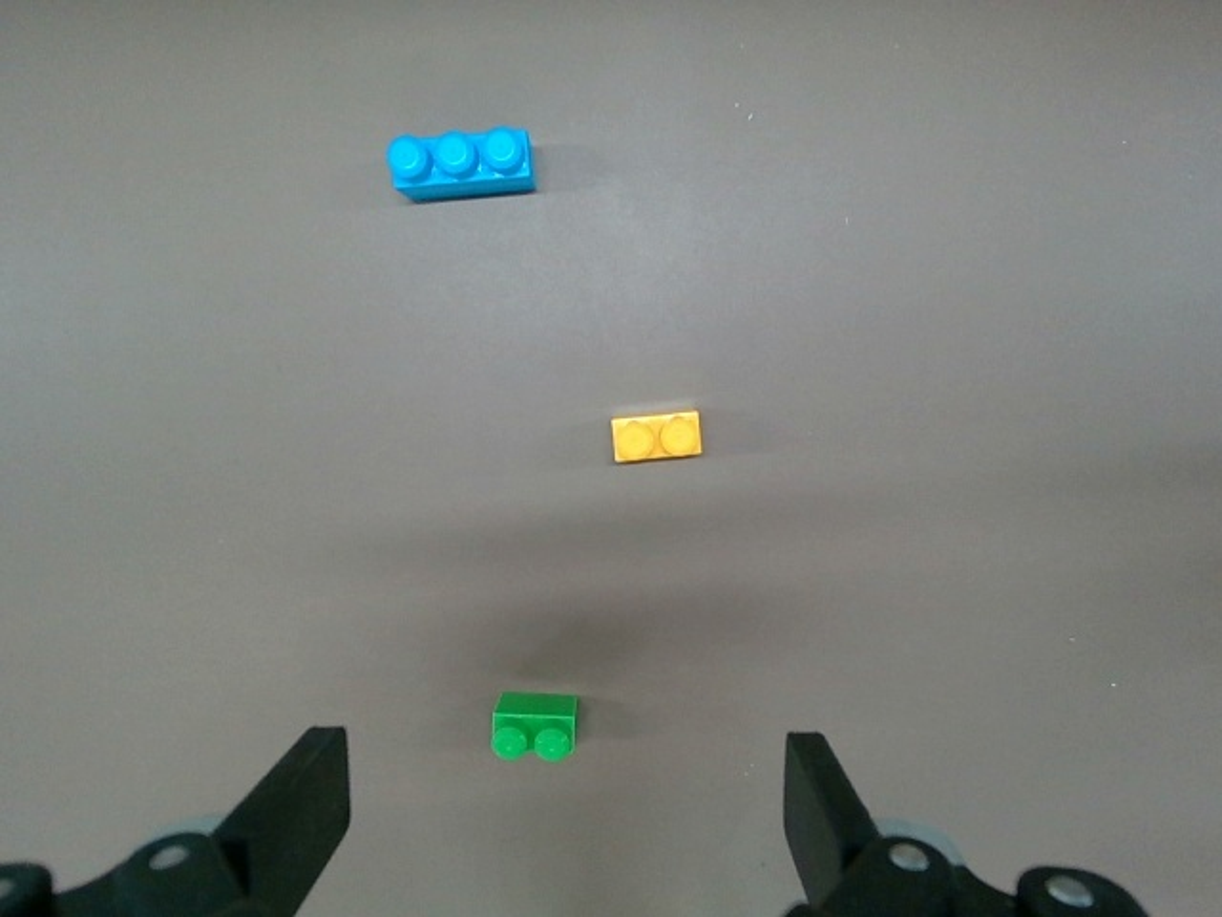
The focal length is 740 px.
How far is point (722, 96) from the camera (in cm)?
53.0
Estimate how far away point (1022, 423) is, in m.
0.56
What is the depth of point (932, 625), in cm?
58.9
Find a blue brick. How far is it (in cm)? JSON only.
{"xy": [447, 167], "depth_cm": 48.9}
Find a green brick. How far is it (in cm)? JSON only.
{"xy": [537, 725], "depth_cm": 56.0}
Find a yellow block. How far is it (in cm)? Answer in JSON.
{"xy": [652, 438], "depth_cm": 52.8}
